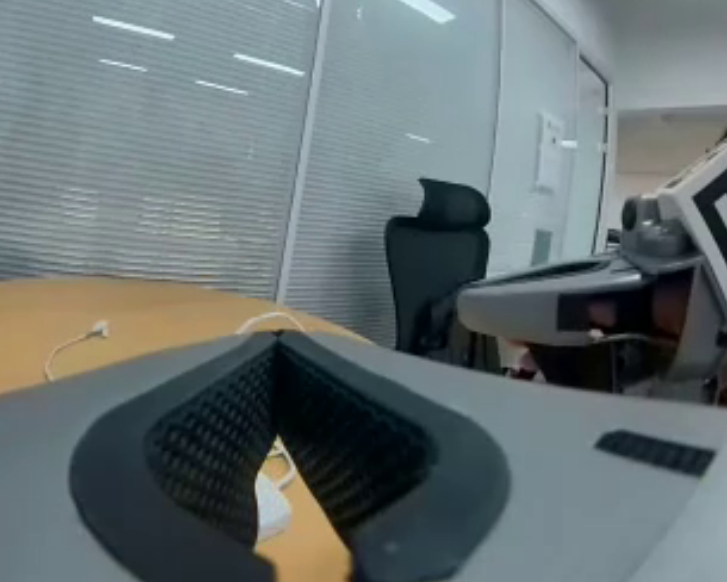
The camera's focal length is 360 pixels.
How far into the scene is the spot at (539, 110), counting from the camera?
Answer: 76.7 inches
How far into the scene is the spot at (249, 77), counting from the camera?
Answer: 34.5 inches
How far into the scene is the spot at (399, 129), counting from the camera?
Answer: 50.5 inches
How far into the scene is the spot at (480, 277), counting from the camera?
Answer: 54.6 inches
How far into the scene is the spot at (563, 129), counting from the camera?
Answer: 87.5 inches
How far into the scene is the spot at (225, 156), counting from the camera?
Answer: 36.2 inches
